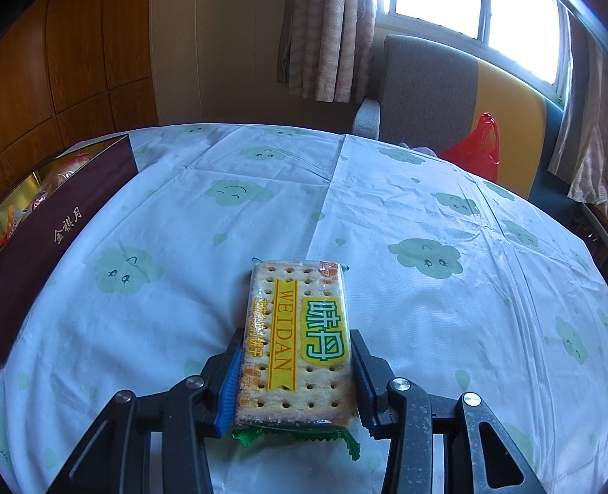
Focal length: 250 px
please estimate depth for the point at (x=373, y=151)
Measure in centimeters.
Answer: 32.8 cm.
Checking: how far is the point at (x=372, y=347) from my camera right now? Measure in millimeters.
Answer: 120 mm.
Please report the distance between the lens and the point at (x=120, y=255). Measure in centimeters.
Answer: 15.4 cm.
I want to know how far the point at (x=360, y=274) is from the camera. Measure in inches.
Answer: 6.3 in.
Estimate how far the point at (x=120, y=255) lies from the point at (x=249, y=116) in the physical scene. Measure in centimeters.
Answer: 138.3 cm.
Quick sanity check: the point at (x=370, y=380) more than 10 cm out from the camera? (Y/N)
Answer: N.
